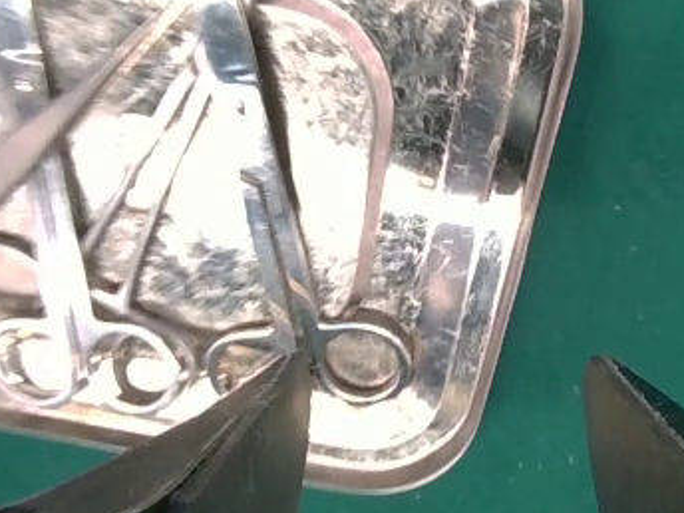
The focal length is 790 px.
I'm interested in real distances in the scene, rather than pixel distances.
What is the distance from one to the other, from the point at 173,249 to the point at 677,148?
126mm

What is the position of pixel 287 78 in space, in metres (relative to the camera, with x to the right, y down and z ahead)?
(-0.012, -0.040, 0.182)

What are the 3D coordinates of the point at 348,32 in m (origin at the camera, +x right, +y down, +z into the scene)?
(0.002, -0.049, 0.175)

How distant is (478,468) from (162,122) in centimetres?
12.8

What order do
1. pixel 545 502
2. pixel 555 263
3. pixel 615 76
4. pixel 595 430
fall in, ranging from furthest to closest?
pixel 545 502 > pixel 555 263 > pixel 615 76 > pixel 595 430

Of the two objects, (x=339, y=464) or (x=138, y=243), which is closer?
(x=138, y=243)

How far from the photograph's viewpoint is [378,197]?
19.1cm

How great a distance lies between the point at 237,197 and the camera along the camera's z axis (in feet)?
0.648

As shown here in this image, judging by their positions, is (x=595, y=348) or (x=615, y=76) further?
(x=595, y=348)

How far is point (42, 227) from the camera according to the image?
8.22 inches

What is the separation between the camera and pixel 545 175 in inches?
7.17

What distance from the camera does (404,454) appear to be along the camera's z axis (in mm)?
224

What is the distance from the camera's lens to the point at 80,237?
0.685 feet

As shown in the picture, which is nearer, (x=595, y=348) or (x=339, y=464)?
(x=595, y=348)

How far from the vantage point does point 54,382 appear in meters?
0.231

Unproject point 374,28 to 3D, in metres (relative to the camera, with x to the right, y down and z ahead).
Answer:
(0.008, -0.050, 0.174)

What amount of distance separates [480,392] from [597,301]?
4.2 cm

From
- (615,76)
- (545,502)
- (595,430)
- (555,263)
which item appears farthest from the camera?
(545,502)

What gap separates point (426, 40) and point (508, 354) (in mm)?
85

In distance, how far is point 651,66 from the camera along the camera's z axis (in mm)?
167

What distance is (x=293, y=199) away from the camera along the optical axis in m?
0.195

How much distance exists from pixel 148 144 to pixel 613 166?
0.110m

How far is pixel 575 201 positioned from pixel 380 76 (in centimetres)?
5.5
